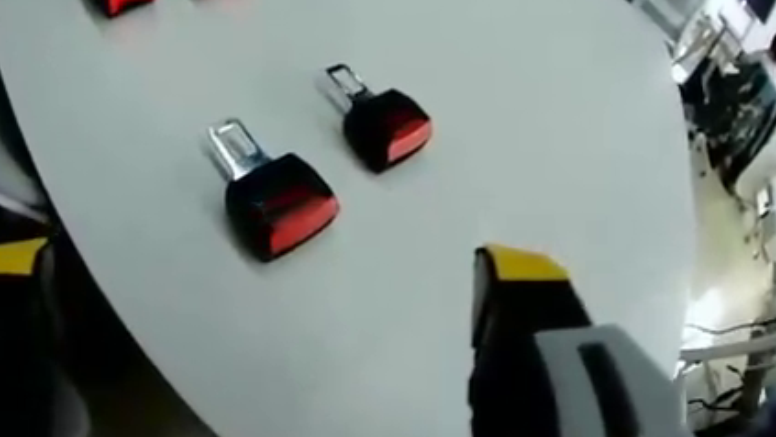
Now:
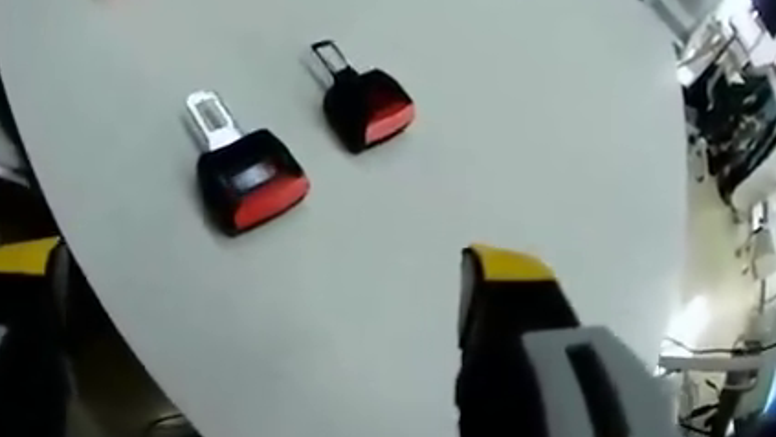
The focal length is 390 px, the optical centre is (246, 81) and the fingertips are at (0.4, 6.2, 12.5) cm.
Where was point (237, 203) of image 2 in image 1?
[271, 229]
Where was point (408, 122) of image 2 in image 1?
[426, 139]
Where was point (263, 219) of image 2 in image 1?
[296, 243]
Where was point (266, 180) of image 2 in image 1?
[298, 204]
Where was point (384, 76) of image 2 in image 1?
[400, 95]
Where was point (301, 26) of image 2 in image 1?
[310, 52]
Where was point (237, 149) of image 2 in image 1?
[265, 175]
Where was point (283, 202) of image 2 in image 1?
[315, 225]
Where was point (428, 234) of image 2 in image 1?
[453, 249]
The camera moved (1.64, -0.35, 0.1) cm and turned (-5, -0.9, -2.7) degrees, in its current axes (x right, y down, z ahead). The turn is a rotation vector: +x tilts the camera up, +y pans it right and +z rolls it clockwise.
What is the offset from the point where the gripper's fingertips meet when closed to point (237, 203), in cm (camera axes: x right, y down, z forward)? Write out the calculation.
In image 1: (271, 229)
Lens distortion: small
With the camera's turn undone = (271, 229) rotated by (5, 0.9, 2.7) degrees = (270, 192)
Disparity in x = 270 - 237 = 33 px
Pixels from centre = 270 - 246 = 24 px
Depth = (focal length × move right - pixels from centre × move ahead) / disparity = (390 × 1.64 - 24 × 0.1) / 33 = (639.6 - 2.4) / 33 = 637.2 / 33 = 19.3 cm
Right of the camera ≈ -0.5 cm
Down from the camera ≈ 6.3 cm
From the fingertips = (right, down, depth) - fingertips = (-0.5, 6.3, 19.3) - (0.4, 6.2, 12.5) = (-0.9, 0.1, 6.8) cm
Between the fingers? no
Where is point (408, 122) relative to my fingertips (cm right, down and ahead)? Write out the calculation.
In image 1: (426, 139)
Lens distortion: too large to triangulate
Depth ≈ 24.0 cm
Right of the camera ≈ 10.7 cm
Down from the camera ≈ 2.7 cm
From the fingertips = (right, down, depth) - fingertips = (10.7, 2.7, 24.0) - (0.4, 6.2, 12.5) = (10.3, -3.5, 11.5) cm
Between the fingers? no
